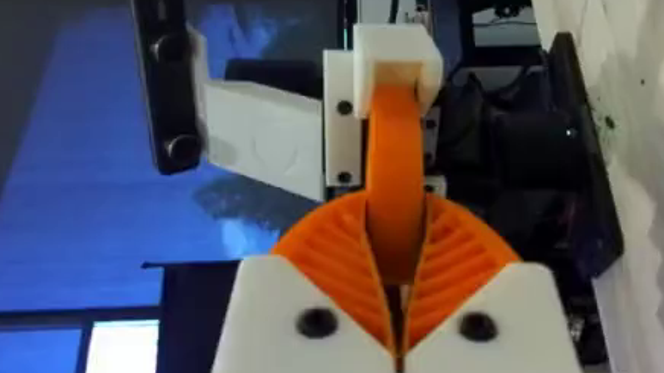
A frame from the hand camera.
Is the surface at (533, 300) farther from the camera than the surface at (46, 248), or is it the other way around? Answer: the surface at (46, 248)
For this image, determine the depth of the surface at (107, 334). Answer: 2.81 m
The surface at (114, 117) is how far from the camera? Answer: 3.05 m
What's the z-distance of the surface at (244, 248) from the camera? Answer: 2.82 m
